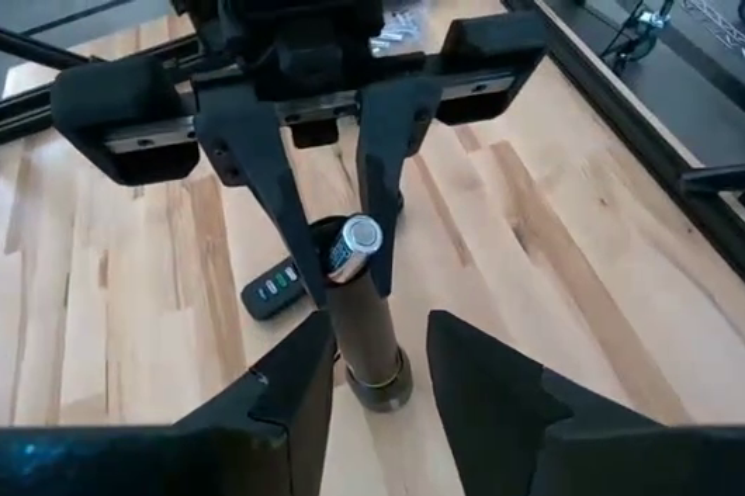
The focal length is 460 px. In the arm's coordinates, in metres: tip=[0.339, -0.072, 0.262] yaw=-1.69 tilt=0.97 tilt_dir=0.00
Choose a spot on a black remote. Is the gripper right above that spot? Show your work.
Black remote: at (273, 292)
Going straight down, the gripper lands at: (419, 483)
Error right in the picture ~ -0.113 m
Error up in the picture ~ 0.152 m
Picture right, in the arm's axes = (cos(yaw), sin(yaw)) = (cos(-1.69), sin(-1.69)) = (-0.119, -0.993)
Picture up, in the arm's axes = (-sin(yaw), cos(yaw)) = (0.993, -0.119)
Move = error right * picture right + error up * picture up = -0.113 * (-0.119, -0.993) + 0.152 * (0.993, -0.119) = (0.164, 0.094) m
Goal = tip + move = (0.339, -0.072) + (0.164, 0.094) = (0.503, 0.022) m
Distance to move = sqrt(0.164**2 + 0.094**2) = 0.189 m
Lined up (within 0.02 m)? 0.189 >= 0.02, so no
